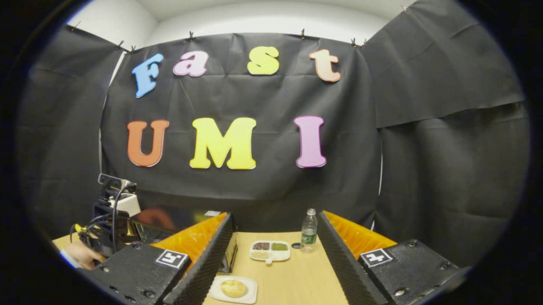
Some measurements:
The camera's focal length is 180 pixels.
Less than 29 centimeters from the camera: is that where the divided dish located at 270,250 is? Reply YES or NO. NO.
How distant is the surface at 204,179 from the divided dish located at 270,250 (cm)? 51.8 centimeters.
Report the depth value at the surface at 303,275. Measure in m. 0.424 meters.
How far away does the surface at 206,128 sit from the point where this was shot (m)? 0.885 meters.
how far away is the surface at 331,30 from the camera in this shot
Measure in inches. 39.5 inches.
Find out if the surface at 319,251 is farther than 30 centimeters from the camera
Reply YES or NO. YES.
